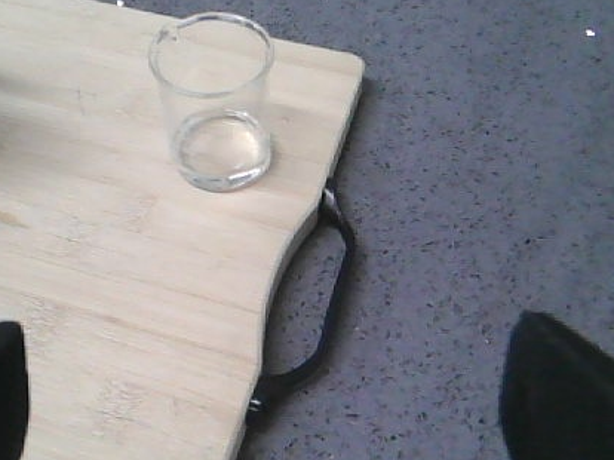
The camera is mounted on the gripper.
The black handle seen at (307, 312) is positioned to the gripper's right.
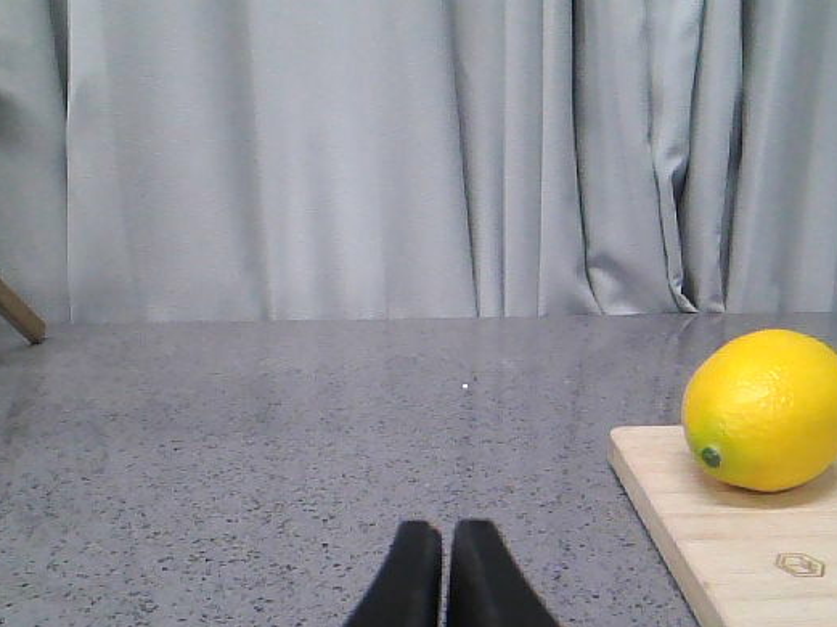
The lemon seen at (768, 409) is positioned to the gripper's right.
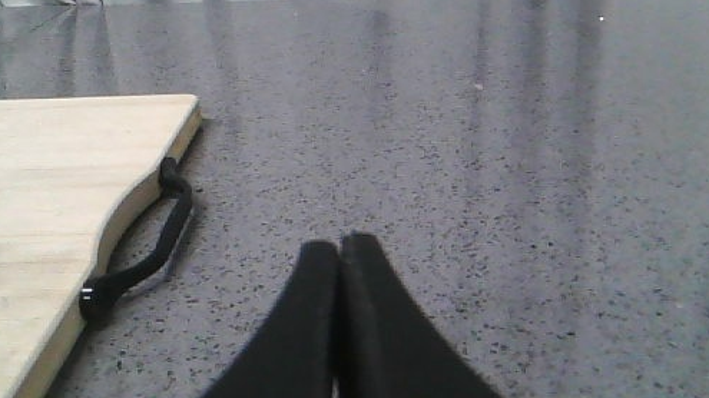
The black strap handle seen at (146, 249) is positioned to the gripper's left.
